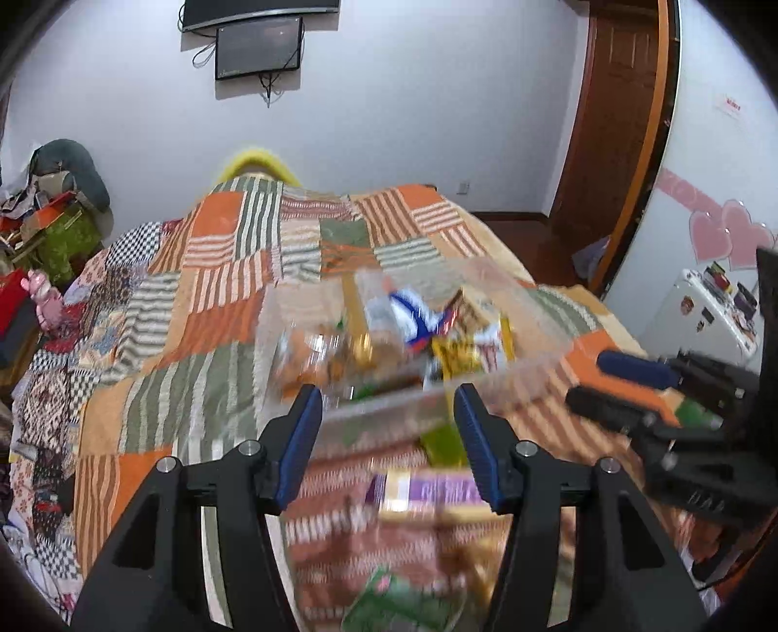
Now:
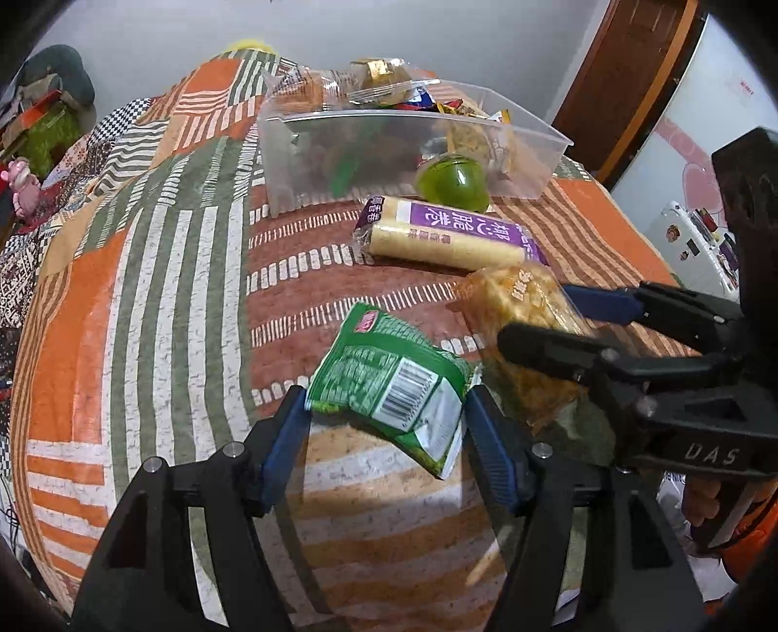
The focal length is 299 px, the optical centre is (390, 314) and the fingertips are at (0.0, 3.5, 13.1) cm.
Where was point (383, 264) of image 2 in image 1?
[390, 526]
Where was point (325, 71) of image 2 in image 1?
[314, 336]
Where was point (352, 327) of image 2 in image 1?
[372, 589]
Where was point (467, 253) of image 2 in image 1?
[455, 519]
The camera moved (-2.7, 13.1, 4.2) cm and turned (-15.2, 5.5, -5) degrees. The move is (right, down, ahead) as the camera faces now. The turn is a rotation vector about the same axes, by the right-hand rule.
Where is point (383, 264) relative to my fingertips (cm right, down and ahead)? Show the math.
Same point in image 1: (390, 526)
Lens distortion: too large to triangulate
Estimated depth ≈ 17.0 cm
Right of the camera = (x - centre x) * depth / focal length = (383 - 390) * 17.0 / 299 = -0.4 cm
Down from the camera = (y - centre y) * depth / focal length = (264 - 314) * 17.0 / 299 = -2.8 cm
Offset = (right, down, depth) - fingertips = (-0.4, -2.8, 17.0) - (0.0, 3.5, 13.1) = (-0.4, -6.3, 3.9) cm
Would the fingertips close on that exact spot? no
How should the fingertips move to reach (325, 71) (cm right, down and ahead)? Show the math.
Same point in image 1: (314, 336)
Lens distortion: too large to triangulate
Estimated depth ≈ 15.4 cm
Right of the camera ≈ -4.6 cm
Down from the camera ≈ -17.0 cm
Offset = (right, down, depth) - fingertips = (-4.6, -17.0, 15.4) - (0.0, 3.5, 13.1) = (-4.6, -20.5, 2.3) cm
Would the fingertips close on that exact spot? no
